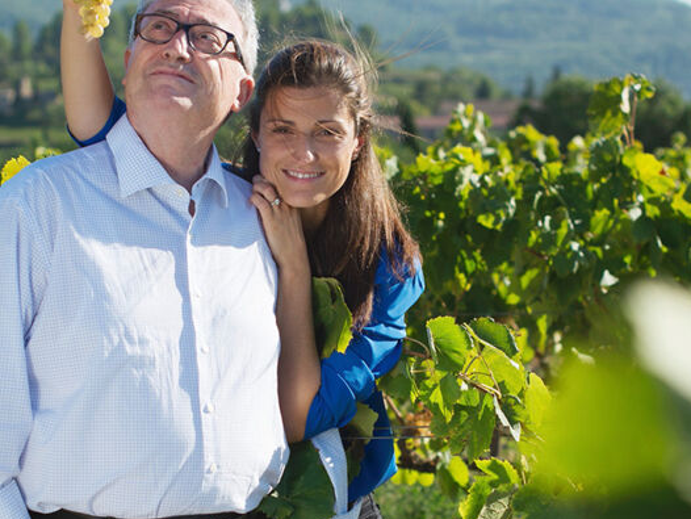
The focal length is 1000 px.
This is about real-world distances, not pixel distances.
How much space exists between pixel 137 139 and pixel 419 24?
0.80m

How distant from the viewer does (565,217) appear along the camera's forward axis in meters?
4.08

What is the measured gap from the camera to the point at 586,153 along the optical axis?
451 centimetres

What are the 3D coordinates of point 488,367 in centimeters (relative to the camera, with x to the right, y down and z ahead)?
(32, 24, 222)

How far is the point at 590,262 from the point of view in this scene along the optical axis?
395 centimetres

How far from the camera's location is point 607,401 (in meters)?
0.35

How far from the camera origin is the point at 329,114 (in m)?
2.33

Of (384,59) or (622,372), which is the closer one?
(622,372)

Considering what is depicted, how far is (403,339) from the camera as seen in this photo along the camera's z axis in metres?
2.48

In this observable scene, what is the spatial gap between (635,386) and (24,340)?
1716 mm

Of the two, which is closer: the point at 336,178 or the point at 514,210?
the point at 336,178

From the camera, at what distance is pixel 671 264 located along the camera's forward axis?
4.00 meters

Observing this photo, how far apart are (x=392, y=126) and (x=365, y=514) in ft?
3.29

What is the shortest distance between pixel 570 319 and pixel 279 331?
7.88 ft

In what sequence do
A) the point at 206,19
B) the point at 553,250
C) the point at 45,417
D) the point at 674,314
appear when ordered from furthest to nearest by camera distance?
the point at 553,250, the point at 206,19, the point at 45,417, the point at 674,314

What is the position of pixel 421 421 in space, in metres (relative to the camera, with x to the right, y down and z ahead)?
(0.29, 0.61, 3.78)

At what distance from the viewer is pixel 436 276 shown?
13.6ft

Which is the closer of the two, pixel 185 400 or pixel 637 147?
pixel 185 400

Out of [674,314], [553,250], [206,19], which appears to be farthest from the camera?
[553,250]

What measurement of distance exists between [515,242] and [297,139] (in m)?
2.01

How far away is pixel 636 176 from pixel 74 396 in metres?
2.77

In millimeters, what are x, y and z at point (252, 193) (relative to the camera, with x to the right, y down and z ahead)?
(-214, -152, 2327)

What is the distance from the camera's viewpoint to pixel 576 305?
14.2 feet
